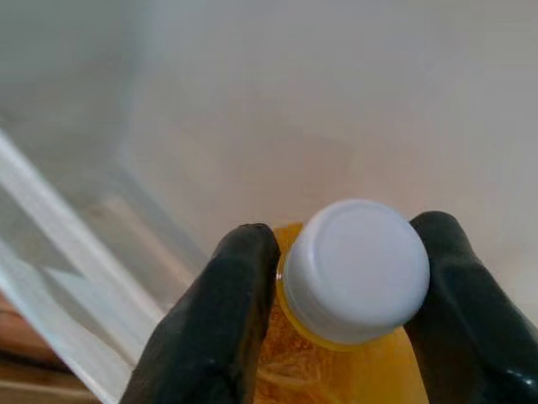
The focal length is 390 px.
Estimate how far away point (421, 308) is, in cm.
8.0
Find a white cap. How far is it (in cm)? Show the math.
Pixel: (355, 269)
Endpoints: (292, 310), (416, 233)
Size in pixels = √((416 - 292)² + (310 - 233)²) = 146 px
Real size ≈ 3.0 cm
Distance from the camera = focal length · real size / size in pixels = 390 · 3.0 / 146 = 8.0 cm
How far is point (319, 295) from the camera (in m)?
0.072
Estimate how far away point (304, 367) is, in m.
0.104
